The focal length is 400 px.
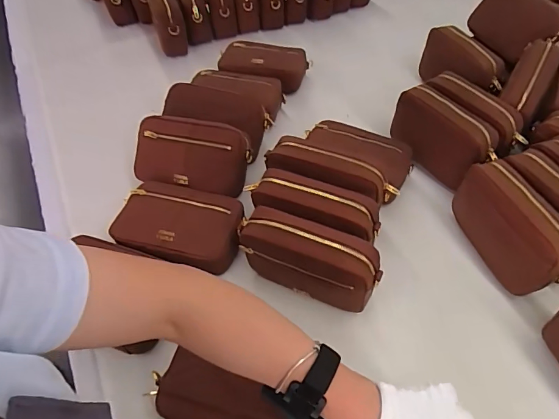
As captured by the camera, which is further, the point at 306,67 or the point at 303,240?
the point at 306,67

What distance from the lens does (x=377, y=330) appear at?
537 millimetres

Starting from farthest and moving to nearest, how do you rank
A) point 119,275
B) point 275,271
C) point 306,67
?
point 306,67, point 275,271, point 119,275

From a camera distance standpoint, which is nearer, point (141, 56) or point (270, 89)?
point (270, 89)

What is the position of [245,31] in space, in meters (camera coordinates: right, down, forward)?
(-0.087, -0.471, 1.062)

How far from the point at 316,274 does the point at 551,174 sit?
38.1 centimetres

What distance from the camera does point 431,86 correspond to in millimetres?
718

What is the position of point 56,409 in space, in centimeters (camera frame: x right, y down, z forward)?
(-12.4, 11.2, 23.4)

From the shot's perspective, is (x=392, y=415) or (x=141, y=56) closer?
(x=392, y=415)

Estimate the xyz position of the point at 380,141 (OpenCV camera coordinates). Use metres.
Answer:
(0.184, -0.123, 0.710)

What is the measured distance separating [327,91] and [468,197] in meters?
0.43

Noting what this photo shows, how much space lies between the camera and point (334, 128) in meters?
0.75

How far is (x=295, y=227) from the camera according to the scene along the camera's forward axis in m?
0.54

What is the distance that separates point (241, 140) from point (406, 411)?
473mm

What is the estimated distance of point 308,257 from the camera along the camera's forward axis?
1.691ft

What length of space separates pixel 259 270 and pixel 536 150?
1.553 feet

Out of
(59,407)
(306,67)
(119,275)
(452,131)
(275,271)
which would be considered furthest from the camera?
(306,67)

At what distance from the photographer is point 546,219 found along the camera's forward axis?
50.0cm

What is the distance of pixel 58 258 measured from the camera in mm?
274

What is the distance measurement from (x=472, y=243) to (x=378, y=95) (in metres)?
0.40

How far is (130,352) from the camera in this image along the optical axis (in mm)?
560

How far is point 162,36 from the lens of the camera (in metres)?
0.94

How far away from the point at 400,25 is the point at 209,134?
2.448 ft
